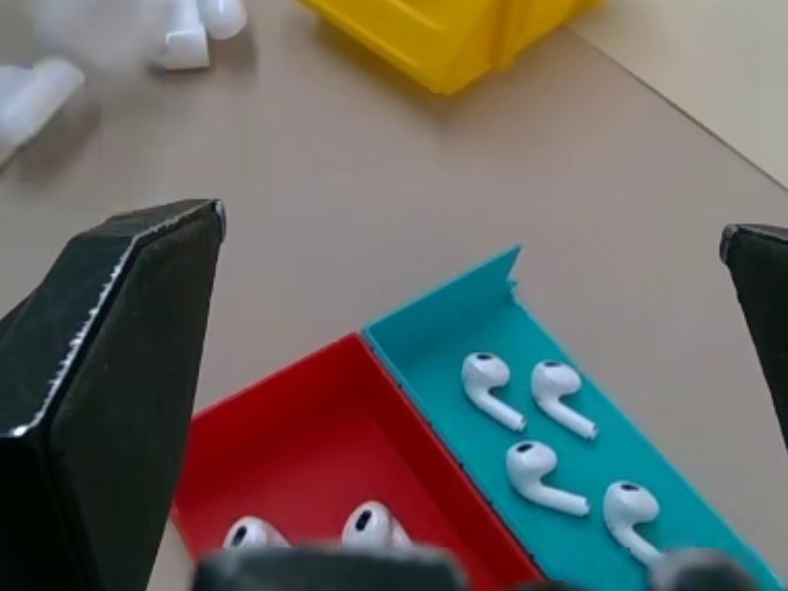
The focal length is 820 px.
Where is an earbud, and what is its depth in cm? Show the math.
Location: (529, 461)
Edges: (516, 444), (563, 513)
Span in pixels = √((563 − 516)² + (513 − 444)²) = 83 px
Actual span ≈ 2.5 cm
Depth = focal length × actual span / span in pixels = 820 × 2.5 / 83 = 24.7 cm
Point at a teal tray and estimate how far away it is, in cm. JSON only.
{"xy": [469, 316], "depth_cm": 30.4}
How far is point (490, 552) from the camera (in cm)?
23.4
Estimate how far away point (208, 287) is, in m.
0.095
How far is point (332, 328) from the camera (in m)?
0.298
